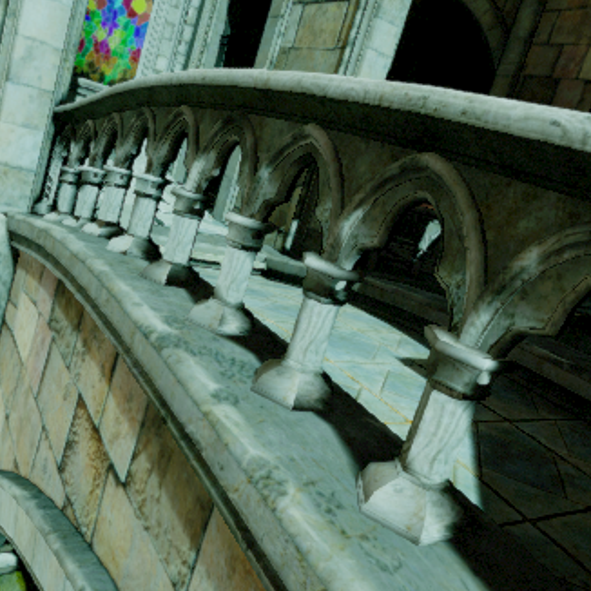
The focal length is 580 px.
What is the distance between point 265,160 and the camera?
2.67 meters

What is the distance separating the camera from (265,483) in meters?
1.81

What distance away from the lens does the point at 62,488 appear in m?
3.90

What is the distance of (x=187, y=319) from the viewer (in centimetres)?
285

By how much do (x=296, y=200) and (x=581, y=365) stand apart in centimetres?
467

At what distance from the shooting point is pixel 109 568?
3.12 metres

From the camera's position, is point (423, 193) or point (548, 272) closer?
point (548, 272)

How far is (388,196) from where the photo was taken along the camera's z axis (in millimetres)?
2074

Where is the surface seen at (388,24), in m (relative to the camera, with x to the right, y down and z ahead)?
(1.25, -3.68, 7.67)

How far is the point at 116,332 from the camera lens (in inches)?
123

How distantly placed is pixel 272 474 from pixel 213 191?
11605 mm

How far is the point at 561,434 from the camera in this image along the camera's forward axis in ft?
13.3

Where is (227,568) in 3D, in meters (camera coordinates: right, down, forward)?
(-0.26, 1.01, 2.24)

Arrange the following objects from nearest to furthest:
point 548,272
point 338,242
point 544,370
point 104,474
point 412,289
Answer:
1. point 548,272
2. point 338,242
3. point 104,474
4. point 544,370
5. point 412,289

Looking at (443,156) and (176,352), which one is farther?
(176,352)

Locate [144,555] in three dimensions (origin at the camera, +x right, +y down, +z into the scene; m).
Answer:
(-0.73, 1.22, 2.81)

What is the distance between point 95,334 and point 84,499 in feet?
3.28

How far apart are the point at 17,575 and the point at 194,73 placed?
7654mm

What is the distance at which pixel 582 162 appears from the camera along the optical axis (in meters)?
1.47

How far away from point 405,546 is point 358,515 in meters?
0.15

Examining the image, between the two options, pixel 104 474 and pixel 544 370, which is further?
pixel 544 370

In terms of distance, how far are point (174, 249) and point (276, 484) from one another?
1927 millimetres

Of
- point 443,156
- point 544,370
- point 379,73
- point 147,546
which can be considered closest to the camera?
point 443,156
